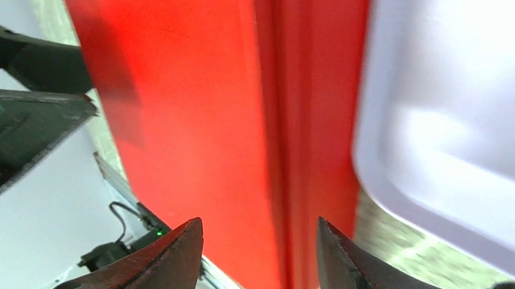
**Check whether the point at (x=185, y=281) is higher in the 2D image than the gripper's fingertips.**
No

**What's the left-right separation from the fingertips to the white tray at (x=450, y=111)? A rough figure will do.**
Right 0.08 meters

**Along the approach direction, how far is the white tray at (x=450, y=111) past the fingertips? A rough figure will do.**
0.04 meters

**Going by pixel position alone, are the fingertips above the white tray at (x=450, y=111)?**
No

